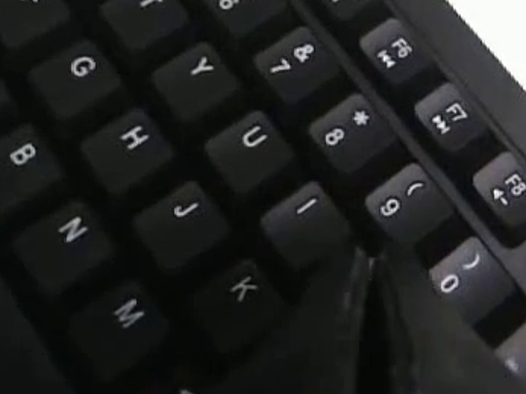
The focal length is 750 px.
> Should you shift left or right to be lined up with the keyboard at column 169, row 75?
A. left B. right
A
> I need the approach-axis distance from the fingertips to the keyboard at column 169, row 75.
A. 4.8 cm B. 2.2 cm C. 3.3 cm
A
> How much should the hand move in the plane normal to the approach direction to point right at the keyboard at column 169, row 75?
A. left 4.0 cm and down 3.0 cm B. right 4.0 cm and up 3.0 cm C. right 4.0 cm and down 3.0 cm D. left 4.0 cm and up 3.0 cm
D
